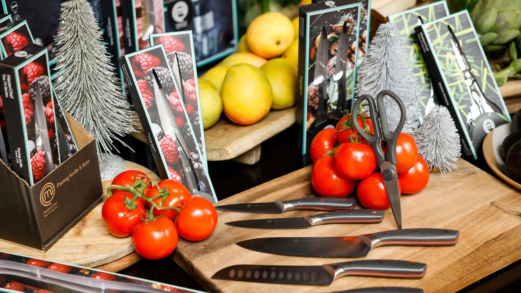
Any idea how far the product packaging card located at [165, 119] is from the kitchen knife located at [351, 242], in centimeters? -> Around 33.1 centimeters, point to point.
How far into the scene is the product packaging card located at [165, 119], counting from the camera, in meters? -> I'd say 1.111 meters.
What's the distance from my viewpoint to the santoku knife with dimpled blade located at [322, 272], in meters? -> About 0.966 meters from the camera.
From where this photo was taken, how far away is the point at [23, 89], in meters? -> Roughly 0.895 meters from the viewpoint.
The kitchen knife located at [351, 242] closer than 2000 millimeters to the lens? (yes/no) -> yes
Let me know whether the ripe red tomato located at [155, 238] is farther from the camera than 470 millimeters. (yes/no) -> yes
